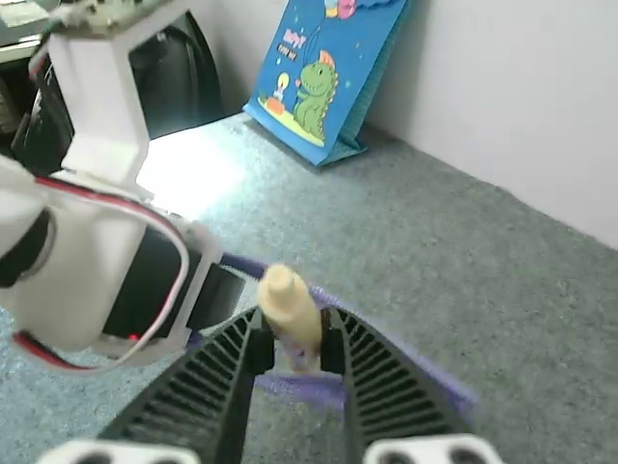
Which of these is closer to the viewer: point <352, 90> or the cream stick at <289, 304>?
The cream stick at <289, 304>

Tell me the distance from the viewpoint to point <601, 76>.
39.3 cm

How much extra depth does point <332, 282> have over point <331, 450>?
11.2 cm

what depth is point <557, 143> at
44.8 cm

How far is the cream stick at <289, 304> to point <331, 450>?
21.9 cm

